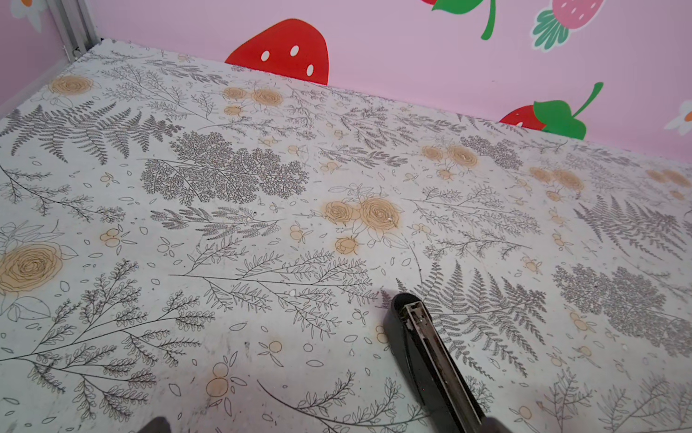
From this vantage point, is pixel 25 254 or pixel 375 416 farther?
pixel 25 254

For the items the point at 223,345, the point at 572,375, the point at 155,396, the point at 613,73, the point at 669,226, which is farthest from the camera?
the point at 613,73

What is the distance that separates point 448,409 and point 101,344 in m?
0.216

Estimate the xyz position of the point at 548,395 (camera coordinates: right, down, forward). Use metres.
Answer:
(0.147, 0.122, 0.223)

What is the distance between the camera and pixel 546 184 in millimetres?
421

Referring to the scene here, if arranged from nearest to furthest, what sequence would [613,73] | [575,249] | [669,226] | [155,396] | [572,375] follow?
[155,396] < [572,375] < [575,249] < [669,226] < [613,73]

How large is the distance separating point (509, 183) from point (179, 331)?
15.40 inches

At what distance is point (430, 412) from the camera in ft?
0.620

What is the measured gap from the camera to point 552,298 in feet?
0.951

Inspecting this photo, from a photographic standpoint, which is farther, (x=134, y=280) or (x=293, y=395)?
(x=134, y=280)

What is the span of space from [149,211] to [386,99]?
0.359 metres

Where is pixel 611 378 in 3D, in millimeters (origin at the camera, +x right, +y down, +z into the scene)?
(207, 119, 245)

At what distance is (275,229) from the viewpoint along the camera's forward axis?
0.274 meters

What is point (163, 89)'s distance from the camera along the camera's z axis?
0.385m

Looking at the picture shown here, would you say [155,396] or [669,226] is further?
[669,226]

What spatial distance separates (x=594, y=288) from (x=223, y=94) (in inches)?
17.96

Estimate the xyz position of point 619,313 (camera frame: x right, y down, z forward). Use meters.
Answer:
(0.250, 0.085, 0.295)

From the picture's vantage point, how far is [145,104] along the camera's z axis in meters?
0.356

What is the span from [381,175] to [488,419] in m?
0.290

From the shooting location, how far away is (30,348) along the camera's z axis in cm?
16.9

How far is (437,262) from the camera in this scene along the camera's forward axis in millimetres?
289

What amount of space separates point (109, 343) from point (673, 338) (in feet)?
1.495

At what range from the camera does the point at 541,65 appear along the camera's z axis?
0.503 meters
